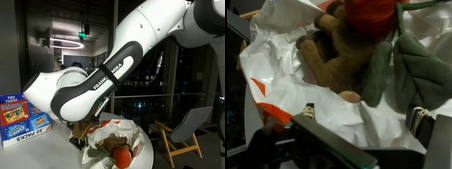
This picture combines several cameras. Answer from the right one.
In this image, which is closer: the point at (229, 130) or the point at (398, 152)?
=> The point at (398, 152).
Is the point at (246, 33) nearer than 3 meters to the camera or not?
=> Yes.
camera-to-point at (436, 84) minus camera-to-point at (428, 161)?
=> 0.09 meters.
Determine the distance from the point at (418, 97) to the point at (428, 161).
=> 0.11 meters.
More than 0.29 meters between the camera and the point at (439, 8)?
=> No.
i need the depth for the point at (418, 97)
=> 0.18 meters.
